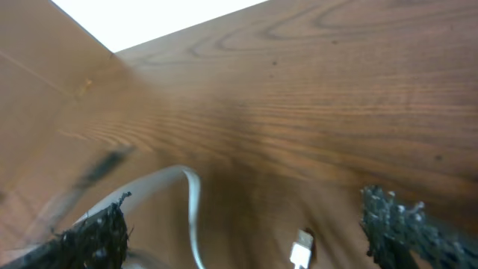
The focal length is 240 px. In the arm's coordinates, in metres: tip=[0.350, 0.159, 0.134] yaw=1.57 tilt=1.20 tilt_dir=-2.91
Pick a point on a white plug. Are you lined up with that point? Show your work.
White plug: at (301, 250)
Spot straight below the gripper: below the picture
Gap right in the picture ≈ -0.016 m
Gap up in the picture ≈ 0.022 m
Picture right, in the arm's axes = (cos(yaw), sin(yaw)) = (cos(1.57), sin(1.57)) = (0.001, 1.000)
Picture up, in the arm's axes = (-sin(yaw), cos(yaw)) = (-1.000, 0.001)
Move = gap right × picture right + gap up × picture up = -0.016 × (0.001, 1.000) + 0.022 × (-1.000, 0.001) = (-0.022, -0.016) m
Goal = tip + move = (0.350, 0.159) + (-0.022, -0.016) = (0.328, 0.143) m
Length of the move = √((-0.022)² + (-0.016)²) = 0.027 m
Lined up (within 0.02 m)? 0.027 ≥ 0.02, so no
